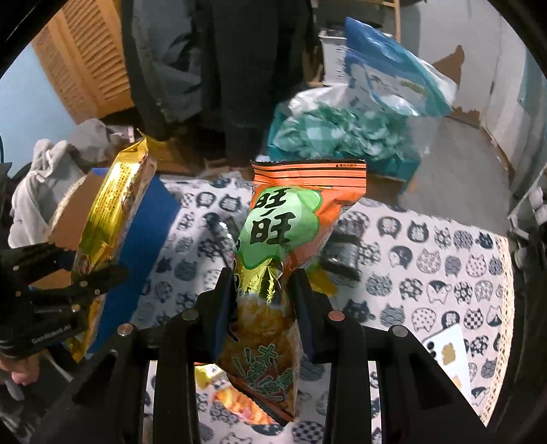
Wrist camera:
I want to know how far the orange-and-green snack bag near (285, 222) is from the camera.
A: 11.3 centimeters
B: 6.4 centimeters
A
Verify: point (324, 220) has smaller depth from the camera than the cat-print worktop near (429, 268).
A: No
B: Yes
B
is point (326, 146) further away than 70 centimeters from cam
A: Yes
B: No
B
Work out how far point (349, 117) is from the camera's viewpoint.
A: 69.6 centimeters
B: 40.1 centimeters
B
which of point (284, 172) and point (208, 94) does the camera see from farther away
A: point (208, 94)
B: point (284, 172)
A
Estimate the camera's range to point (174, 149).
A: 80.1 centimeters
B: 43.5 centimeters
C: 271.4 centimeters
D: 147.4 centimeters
A
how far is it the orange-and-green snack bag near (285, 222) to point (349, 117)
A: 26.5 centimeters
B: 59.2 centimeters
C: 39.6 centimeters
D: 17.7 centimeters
C
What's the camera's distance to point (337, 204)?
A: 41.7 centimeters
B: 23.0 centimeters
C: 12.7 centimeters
C
